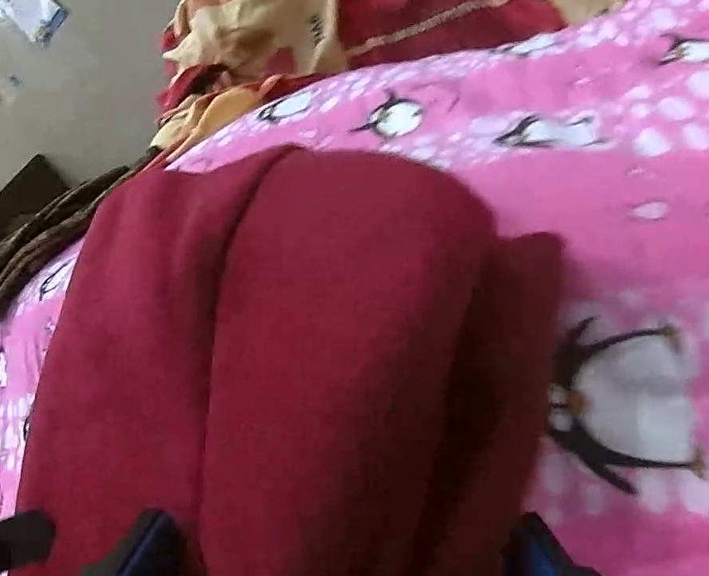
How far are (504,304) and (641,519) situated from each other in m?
0.07

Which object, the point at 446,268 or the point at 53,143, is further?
the point at 53,143

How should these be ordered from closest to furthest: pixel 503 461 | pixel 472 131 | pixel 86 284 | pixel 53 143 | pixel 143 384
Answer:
pixel 503 461 → pixel 143 384 → pixel 86 284 → pixel 472 131 → pixel 53 143

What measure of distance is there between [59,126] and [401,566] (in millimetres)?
1830

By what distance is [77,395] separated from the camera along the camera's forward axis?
15.4cm

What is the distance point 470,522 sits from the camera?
0.10m

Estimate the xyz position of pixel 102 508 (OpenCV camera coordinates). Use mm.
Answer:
(-81, 67, 129)

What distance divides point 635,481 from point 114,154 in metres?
1.74

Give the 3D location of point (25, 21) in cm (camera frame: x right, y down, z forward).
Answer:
(-100.9, -92.9, 112.8)

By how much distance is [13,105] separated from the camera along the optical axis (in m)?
1.38

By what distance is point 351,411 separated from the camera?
3.85 inches

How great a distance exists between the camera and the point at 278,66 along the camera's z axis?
0.57m

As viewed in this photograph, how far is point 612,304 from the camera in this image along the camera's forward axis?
12.8 cm

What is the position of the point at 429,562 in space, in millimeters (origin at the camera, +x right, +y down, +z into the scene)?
(18, 61, 97)

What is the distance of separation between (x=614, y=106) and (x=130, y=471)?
0.25 meters

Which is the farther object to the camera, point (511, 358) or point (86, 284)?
point (86, 284)

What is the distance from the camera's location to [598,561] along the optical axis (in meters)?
0.10

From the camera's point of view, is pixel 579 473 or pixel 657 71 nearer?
pixel 579 473

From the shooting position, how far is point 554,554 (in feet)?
0.28

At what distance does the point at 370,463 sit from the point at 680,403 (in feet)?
0.29

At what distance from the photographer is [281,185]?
0.477ft

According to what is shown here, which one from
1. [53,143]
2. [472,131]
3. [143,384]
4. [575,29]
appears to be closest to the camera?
[143,384]

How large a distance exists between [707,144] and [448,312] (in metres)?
0.14
